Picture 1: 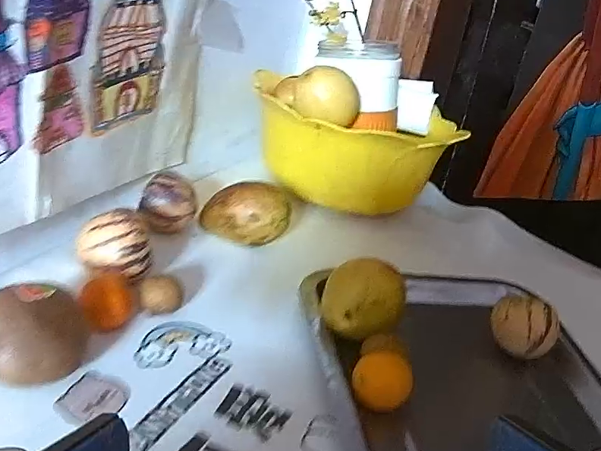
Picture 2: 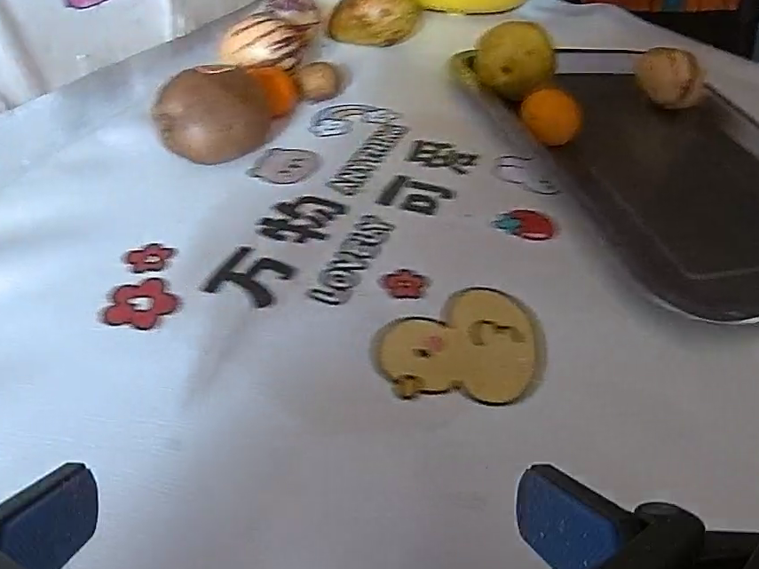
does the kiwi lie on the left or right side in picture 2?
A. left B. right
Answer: A
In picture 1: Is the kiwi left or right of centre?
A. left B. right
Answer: A
